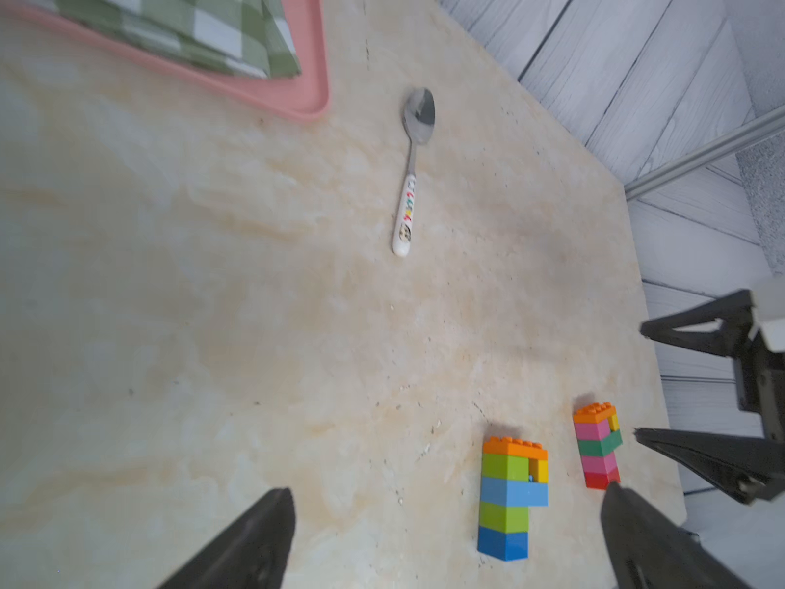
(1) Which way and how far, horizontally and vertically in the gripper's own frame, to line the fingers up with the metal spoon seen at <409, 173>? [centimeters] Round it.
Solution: It's 3cm to the left and 6cm up in the gripper's frame.
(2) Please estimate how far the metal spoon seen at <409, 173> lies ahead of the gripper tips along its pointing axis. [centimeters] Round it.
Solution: Around 28cm forward.
